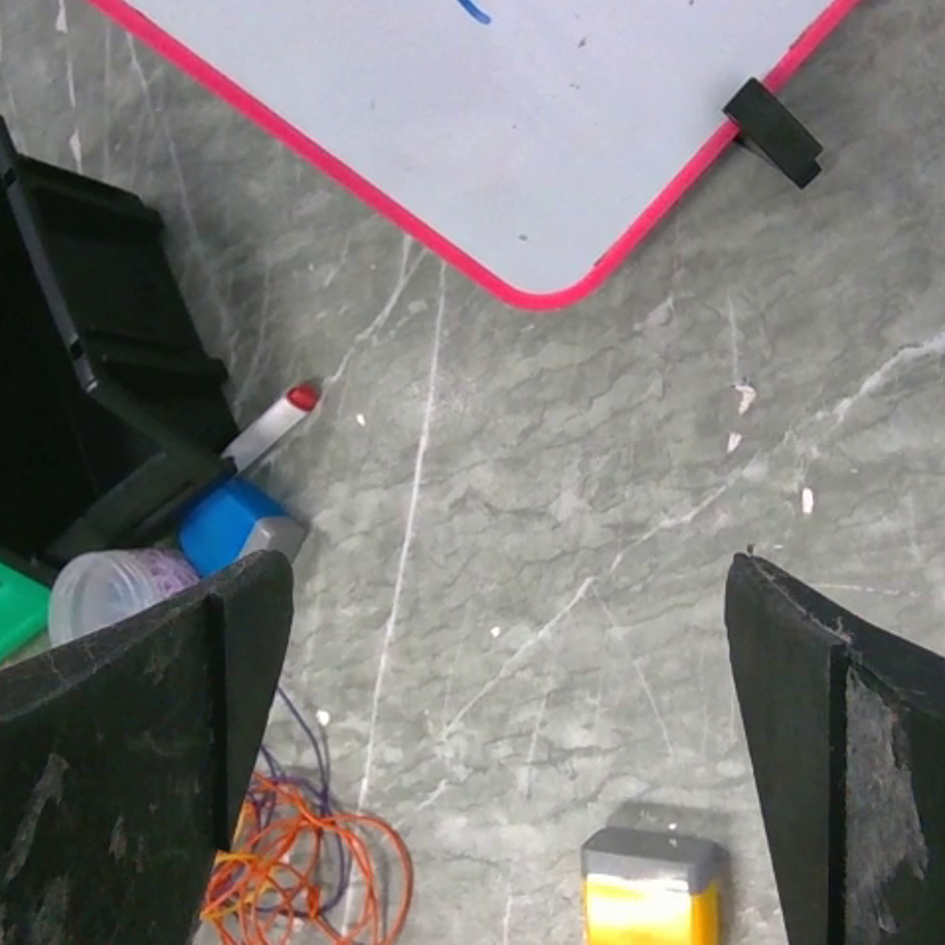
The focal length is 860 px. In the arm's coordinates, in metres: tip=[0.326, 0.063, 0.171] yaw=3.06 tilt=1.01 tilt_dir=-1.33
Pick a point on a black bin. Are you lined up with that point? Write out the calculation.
Black bin: pixel (72, 429)
Going straight down, the gripper lands at: (742, 546)
Error right in the image: about -0.350 m
Error up in the image: about 0.057 m
Image right, in the arm's axes = (cos(yaw), sin(yaw)) = (cos(3.06), sin(3.06)) = (-0.997, 0.082)
Image up, in the arm's axes = (-sin(yaw), cos(yaw)) = (-0.082, -0.997)
Move = error right * image right + error up * image up = -0.350 * (-0.997, 0.082) + 0.057 * (-0.082, -0.997) = (0.344, -0.086) m
Goal = tip + move = (0.326, 0.063) + (0.344, -0.086) = (0.670, -0.023) m
Distance to move = sqrt(0.344^2 + (-0.086)^2) = 0.355 m
Lined up (within 0.02 m)? 0.355 >= 0.02, so no
